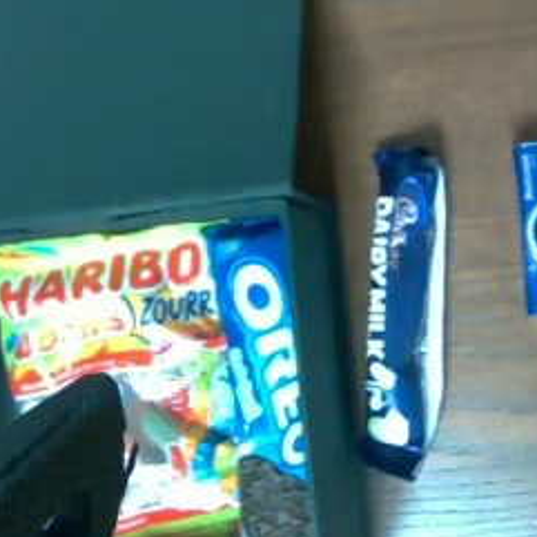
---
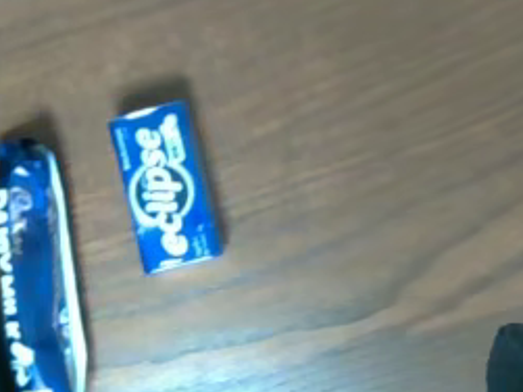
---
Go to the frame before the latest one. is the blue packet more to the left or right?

right

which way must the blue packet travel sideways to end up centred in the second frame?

right

